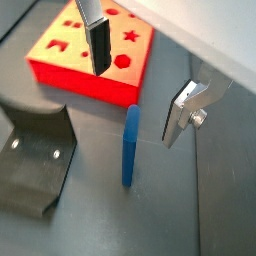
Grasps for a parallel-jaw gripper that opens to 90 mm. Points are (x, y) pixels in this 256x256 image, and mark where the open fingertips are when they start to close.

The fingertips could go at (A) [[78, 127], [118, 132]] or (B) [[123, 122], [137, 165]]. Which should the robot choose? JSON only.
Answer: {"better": "B", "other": "misses"}

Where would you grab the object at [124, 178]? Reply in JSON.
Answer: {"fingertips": [[116, 138], [145, 145]]}

